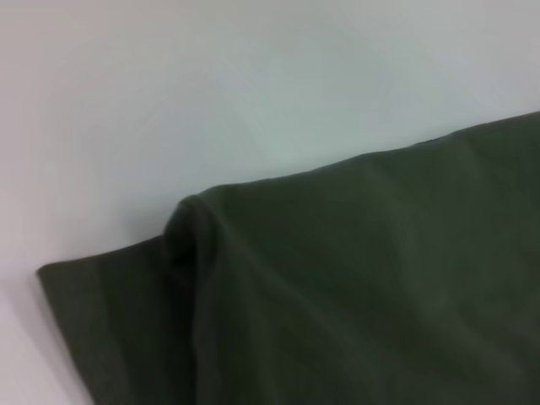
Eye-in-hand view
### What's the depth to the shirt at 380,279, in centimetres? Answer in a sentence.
Relative to the camera, the shirt at 380,279 sits at a depth of 23.8 cm.

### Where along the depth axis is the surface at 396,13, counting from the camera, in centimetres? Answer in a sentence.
The distance from the camera to the surface at 396,13 is 47.3 cm.

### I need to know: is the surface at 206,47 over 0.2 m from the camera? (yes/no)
Yes

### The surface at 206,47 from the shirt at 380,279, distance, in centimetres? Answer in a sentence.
The straight-line distance between the surface at 206,47 and the shirt at 380,279 is 18.8 cm.

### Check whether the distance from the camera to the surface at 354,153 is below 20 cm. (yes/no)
No

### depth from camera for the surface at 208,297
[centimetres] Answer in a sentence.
The distance from the camera to the surface at 208,297 is 19.4 cm.

